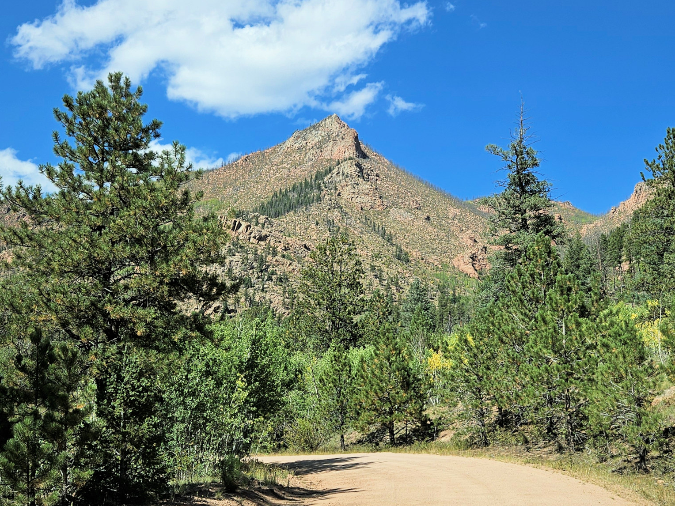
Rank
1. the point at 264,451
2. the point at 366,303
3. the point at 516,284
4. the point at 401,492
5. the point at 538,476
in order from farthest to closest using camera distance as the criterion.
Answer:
the point at 366,303 → the point at 264,451 → the point at 516,284 → the point at 538,476 → the point at 401,492

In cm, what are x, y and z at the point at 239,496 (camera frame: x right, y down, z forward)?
(-209, 519, 977)

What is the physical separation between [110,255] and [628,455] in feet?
48.8

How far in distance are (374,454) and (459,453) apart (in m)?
4.14

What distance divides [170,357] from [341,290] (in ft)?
71.6

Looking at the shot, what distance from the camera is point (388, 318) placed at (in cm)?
4466

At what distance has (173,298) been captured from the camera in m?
11.4

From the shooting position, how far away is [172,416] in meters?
9.60

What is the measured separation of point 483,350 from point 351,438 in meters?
12.4

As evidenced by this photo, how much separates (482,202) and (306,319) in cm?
1368

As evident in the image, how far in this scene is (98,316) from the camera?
1006cm

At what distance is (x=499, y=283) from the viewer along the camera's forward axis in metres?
26.1

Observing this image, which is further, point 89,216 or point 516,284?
point 516,284

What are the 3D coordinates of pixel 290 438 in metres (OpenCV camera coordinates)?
(-2.92, 11.53, 28.48)

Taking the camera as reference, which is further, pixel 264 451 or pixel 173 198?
pixel 264 451

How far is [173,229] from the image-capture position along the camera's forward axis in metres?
11.1

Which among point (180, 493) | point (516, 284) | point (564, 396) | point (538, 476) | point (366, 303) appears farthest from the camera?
point (366, 303)

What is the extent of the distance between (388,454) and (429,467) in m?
6.59

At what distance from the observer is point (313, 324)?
31191 mm

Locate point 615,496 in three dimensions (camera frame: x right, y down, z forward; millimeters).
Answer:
(6396, 5615, 10419)

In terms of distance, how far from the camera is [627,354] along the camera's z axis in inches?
497

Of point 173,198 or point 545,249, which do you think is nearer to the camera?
point 173,198

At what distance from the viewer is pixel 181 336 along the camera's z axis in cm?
1070
